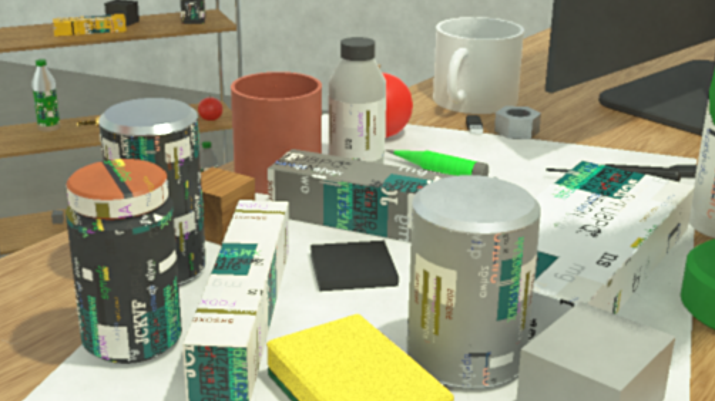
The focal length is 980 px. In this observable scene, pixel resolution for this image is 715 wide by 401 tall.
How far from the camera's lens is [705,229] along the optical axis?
2.543 feet

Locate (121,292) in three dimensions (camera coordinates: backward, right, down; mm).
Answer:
(-576, -139, 54)

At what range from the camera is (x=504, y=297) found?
0.558m

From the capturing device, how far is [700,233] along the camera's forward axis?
78.0 centimetres

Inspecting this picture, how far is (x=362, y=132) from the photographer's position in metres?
0.851

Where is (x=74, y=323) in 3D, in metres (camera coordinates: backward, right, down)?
(-0.647, -0.187, 0.082)

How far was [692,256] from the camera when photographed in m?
0.668

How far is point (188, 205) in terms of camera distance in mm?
670

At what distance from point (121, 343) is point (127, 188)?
98mm

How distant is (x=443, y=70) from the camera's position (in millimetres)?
1031

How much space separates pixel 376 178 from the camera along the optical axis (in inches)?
30.01

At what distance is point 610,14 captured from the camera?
2.879 feet

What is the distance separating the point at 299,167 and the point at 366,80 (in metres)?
0.108

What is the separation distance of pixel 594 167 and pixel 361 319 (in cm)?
28.7

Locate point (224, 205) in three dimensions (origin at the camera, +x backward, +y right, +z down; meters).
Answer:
(-0.736, -0.100, 0.004)
